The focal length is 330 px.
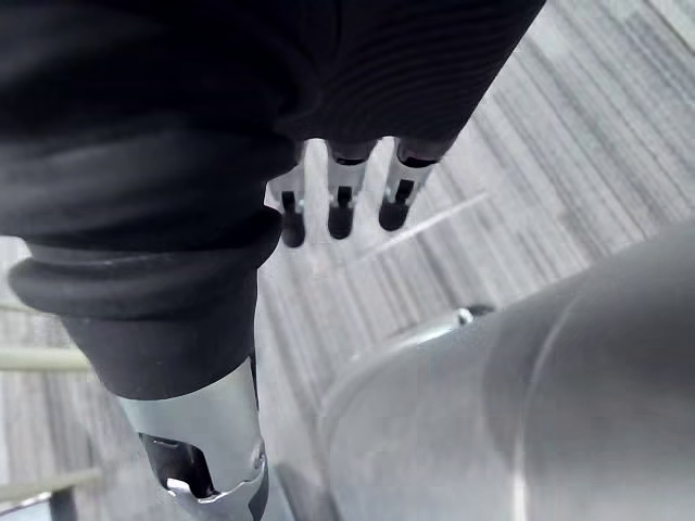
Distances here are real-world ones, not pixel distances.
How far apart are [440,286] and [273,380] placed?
0.35m

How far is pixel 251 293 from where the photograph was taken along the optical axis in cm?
6.5

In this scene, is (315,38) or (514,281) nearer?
(315,38)

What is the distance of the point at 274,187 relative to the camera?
13.2cm

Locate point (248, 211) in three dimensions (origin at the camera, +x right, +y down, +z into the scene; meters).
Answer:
(-0.014, -0.010, 0.051)

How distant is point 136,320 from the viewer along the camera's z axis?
0.05 metres

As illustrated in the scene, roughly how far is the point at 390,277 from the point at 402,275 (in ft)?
0.07

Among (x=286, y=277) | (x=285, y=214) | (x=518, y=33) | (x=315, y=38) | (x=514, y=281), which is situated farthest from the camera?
(x=286, y=277)

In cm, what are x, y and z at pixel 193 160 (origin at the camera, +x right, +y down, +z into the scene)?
(-1.8, -1.4, 4.1)

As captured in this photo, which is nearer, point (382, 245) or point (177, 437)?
point (177, 437)

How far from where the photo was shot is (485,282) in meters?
0.50

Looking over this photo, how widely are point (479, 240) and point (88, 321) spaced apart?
0.53 meters

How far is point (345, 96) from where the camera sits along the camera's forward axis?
64mm

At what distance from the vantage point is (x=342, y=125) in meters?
0.07

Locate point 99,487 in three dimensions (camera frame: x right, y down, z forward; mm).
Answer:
(-484, 434, 654)

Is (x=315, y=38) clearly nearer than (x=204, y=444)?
Yes

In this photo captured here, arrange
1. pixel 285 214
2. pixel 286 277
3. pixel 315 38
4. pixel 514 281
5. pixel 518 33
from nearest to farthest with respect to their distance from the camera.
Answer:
pixel 315 38 → pixel 518 33 → pixel 285 214 → pixel 514 281 → pixel 286 277

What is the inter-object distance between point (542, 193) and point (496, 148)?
0.339 ft

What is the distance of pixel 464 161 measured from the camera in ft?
1.77

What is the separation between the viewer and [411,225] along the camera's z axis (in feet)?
1.83

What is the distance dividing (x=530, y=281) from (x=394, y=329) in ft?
0.70

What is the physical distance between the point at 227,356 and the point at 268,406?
613mm

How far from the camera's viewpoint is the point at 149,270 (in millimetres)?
47
